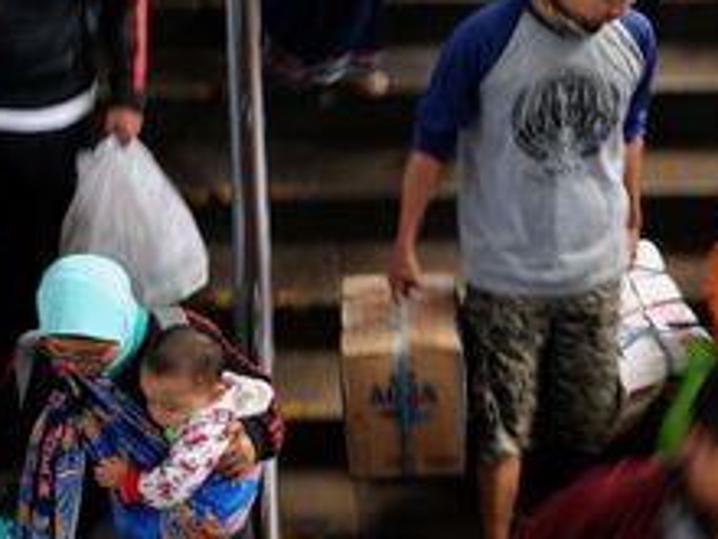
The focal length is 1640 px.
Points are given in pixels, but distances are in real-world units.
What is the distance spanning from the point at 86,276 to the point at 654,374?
1.68 meters

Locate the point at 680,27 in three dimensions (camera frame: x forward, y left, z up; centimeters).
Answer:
(538, -97, 74)

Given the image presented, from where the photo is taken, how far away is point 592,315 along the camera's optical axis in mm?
3867

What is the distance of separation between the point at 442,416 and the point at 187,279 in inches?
30.0

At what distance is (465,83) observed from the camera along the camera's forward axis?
11.9ft

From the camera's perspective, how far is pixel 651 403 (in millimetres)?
4139

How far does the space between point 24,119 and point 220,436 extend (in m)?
1.15

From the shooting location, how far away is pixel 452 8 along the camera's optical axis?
17.4ft

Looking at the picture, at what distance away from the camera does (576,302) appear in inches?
151

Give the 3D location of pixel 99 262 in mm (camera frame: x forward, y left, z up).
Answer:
(3086, 490, 14)

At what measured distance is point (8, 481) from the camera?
3.42 metres

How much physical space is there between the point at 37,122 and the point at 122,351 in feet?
3.24

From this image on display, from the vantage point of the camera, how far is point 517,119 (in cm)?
359

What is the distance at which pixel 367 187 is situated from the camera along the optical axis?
16.2ft

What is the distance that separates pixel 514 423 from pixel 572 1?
1.04 m

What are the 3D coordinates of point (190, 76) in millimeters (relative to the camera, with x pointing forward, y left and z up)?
(5077, 520, 590)

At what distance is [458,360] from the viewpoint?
162 inches
